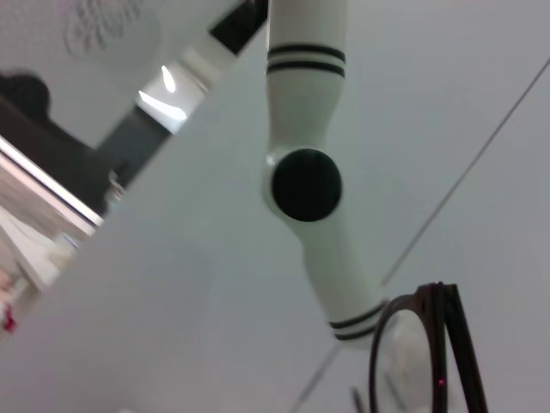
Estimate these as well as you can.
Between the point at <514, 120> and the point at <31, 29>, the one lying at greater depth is the point at <514, 120>.
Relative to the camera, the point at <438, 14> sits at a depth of 83.2 cm.
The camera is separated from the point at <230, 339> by 74.8 cm.
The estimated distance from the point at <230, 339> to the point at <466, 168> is 43.7 cm.
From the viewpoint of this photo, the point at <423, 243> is 78.3 cm away.
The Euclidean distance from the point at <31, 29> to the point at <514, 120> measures 70.7 cm.
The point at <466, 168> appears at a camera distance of 80.0 cm.
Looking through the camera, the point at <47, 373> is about 72.7 cm away.
